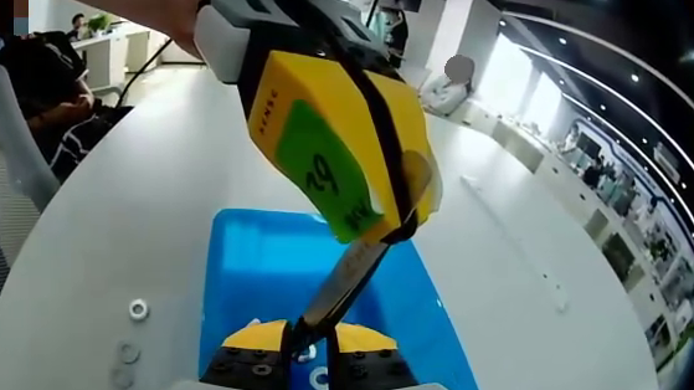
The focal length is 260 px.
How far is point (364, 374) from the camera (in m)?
0.070
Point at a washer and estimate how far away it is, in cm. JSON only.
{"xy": [313, 379], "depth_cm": 11.8}
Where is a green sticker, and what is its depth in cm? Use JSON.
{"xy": [313, 155], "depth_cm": 5.5}
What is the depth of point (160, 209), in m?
0.196
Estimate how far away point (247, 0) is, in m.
0.065
